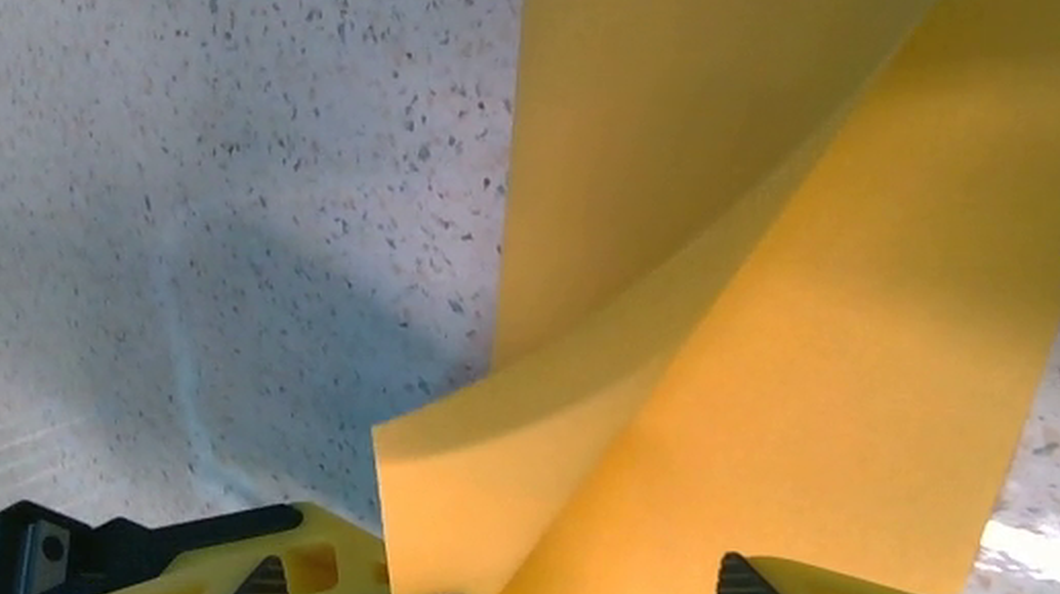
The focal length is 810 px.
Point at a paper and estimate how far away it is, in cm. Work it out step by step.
Position in the image: (812, 402)
Endpoints: (512, 181), (1045, 345)
Span in the image = √((1045 − 512)² + (345 − 181)²) = 558 px
Real span ≈ 9.4 cm
Distance = focal length × real span ÷ span in the image = 810 × 9.4 ÷ 558 = 13.6 cm
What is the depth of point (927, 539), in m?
0.125
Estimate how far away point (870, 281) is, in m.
0.119
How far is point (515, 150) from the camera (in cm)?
16.0
